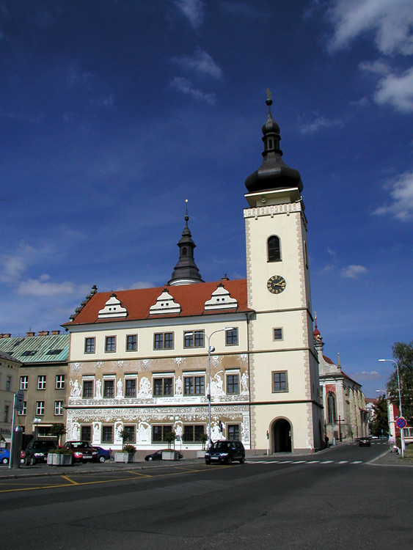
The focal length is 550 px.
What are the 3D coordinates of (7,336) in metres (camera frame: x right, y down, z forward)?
(-25.01, 7.80, 69.25)

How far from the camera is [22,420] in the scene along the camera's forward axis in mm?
57281

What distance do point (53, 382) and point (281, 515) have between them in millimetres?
50748

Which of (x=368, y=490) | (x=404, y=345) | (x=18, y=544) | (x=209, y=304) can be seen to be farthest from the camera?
(x=404, y=345)

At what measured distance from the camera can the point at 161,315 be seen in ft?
165

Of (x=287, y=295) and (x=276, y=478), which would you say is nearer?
(x=276, y=478)

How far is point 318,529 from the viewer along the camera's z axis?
906 cm

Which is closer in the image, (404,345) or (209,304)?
(209,304)

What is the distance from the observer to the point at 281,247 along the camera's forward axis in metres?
49.1

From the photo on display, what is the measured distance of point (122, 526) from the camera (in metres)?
9.30

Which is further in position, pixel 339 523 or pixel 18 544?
pixel 339 523

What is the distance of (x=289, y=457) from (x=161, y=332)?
644 inches

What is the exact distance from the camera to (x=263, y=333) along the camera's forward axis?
153 feet

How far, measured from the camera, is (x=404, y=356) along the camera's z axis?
218 ft

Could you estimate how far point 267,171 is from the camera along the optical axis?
166ft

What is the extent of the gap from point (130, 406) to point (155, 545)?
4227 cm

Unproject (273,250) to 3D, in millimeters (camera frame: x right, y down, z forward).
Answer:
(6076, -2212, 49562)

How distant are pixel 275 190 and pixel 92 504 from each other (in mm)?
41135

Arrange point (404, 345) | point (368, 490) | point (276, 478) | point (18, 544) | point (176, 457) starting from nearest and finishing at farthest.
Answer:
point (18, 544), point (368, 490), point (276, 478), point (176, 457), point (404, 345)

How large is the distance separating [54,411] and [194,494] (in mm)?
45339

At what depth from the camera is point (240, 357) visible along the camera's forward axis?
46781 mm

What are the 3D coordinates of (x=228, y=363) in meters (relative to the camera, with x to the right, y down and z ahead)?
(1.88, 7.55, 47.00)

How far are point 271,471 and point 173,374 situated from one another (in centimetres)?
2407
